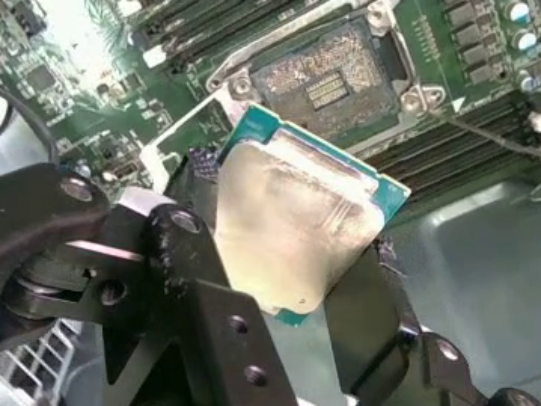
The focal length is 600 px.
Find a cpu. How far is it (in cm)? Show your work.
Pixel: (291, 222)
Opposite edges: (215, 179), (355, 260)
Size in pixels = √((355 - 215)² + (260 - 179)²) = 162 px
True size ≈ 4.1 cm
Distance = focal length × true size / size in pixels = 600 × 4.1 / 162 = 15.2 cm
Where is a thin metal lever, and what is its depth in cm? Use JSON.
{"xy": [490, 135], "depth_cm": 30.0}
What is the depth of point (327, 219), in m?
0.146
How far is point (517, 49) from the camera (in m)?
0.280
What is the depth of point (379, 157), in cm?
31.4
